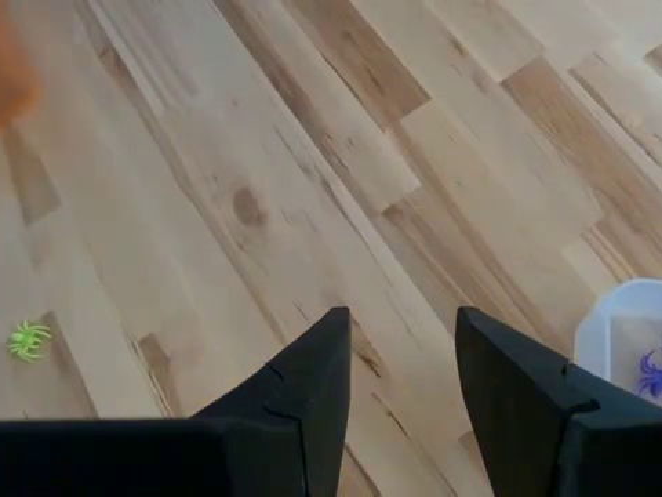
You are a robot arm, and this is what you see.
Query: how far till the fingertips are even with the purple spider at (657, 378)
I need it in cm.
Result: 12.0 centimeters.
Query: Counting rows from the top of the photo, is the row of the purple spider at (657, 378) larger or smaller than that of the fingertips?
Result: Larger.
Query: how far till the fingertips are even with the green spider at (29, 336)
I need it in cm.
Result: 17.3 centimeters.
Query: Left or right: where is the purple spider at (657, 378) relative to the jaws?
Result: Right.
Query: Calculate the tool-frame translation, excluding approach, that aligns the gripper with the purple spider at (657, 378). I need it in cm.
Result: 15.8 centimeters right / 10.7 centimeters down.
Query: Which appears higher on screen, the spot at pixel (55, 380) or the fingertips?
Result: The fingertips.
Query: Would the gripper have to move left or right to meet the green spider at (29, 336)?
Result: Left.
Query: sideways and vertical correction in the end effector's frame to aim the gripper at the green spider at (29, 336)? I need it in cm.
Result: 25.1 centimeters left / 11.2 centimeters down.
